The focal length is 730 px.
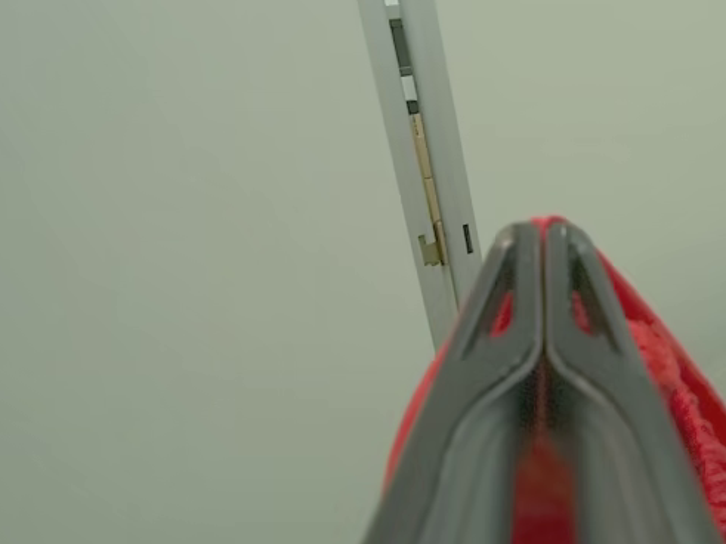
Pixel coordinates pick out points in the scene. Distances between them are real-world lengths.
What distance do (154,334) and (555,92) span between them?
20.18 inches

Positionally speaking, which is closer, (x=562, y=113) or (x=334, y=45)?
(x=334, y=45)

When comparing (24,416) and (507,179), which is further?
(507,179)

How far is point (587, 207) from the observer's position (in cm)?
88.1

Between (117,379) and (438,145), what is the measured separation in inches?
15.30

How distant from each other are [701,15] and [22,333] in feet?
2.872

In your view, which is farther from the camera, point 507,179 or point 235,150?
point 507,179

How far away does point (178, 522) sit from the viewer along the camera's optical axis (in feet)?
2.480

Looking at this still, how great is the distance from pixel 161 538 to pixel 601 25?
0.741m

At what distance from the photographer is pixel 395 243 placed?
31.50 inches

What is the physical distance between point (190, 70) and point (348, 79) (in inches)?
6.01

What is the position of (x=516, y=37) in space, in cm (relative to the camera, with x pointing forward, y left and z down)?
(81.5, -17.7, -27.4)

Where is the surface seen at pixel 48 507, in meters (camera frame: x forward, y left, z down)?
(0.712, 0.267, 0.203)

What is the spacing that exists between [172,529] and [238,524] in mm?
61

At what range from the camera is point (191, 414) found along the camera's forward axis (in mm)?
747

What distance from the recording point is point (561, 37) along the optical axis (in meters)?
0.836

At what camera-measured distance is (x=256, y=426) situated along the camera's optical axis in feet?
2.534

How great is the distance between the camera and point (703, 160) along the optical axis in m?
0.945

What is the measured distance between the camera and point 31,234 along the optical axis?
2.221 ft

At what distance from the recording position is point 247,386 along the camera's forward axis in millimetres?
763

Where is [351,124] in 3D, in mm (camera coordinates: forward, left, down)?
(765, 11, -154)
